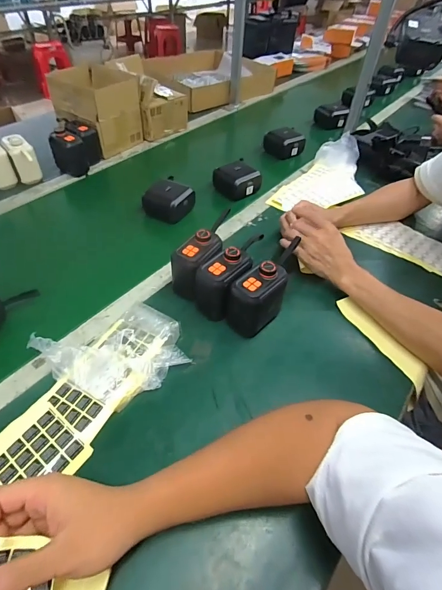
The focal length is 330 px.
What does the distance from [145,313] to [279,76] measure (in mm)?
1205

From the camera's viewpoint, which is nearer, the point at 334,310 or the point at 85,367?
the point at 85,367

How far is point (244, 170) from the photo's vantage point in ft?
2.466

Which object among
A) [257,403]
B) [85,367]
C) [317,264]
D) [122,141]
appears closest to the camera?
[85,367]

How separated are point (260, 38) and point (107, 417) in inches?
66.01

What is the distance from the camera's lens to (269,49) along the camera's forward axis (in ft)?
4.745

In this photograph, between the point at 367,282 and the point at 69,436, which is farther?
the point at 367,282

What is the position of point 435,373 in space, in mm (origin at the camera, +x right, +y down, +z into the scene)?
(307, 112, 500)

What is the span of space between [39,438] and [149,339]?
17.8cm

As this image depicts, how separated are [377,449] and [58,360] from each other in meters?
0.387

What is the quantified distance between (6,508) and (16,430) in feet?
0.442

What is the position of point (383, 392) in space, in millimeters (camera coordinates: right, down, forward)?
(236, 140, 503)

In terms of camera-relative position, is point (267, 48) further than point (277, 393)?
Yes

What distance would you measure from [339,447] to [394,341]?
0.850 feet

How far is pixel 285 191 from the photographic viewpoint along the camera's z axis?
778mm

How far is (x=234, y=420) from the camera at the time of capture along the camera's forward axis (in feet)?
1.560

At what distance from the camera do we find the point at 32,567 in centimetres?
26.3

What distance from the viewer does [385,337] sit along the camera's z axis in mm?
521

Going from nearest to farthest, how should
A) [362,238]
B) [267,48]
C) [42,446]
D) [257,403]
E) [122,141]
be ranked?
[42,446], [257,403], [362,238], [122,141], [267,48]

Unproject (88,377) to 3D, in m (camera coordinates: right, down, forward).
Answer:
(-0.177, 0.110, 0.438)

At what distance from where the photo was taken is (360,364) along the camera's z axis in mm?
521

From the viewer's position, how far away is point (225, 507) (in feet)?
1.092

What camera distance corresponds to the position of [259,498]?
1.095 feet
